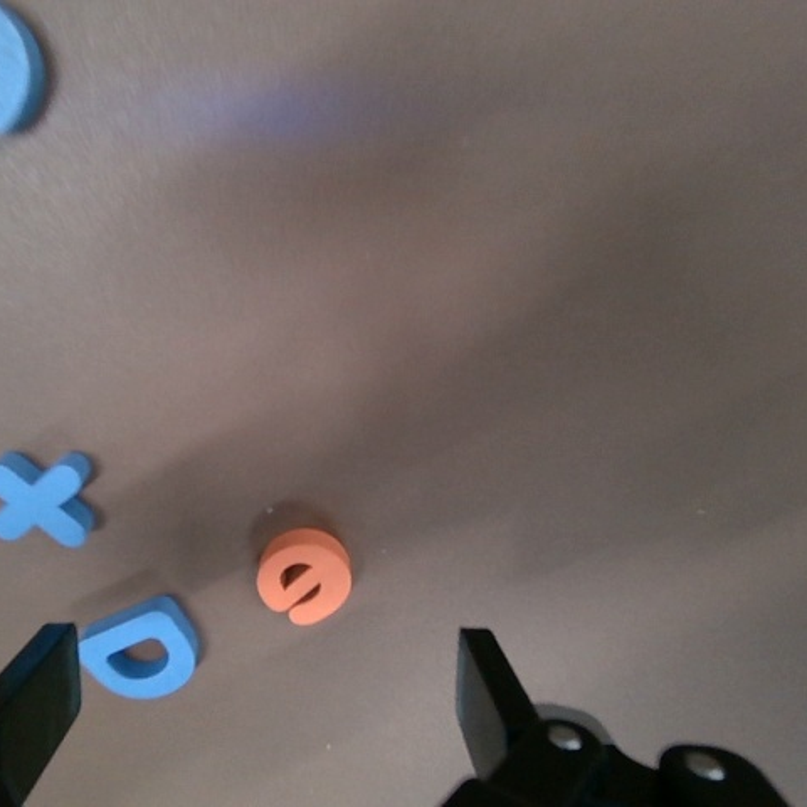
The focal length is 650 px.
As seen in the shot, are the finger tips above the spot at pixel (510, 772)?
Yes.

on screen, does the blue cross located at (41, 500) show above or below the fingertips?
The blue cross located at (41, 500) appears above the fingertips in the photo.

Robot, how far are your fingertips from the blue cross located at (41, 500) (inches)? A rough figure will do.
3 inches from the fingertips.

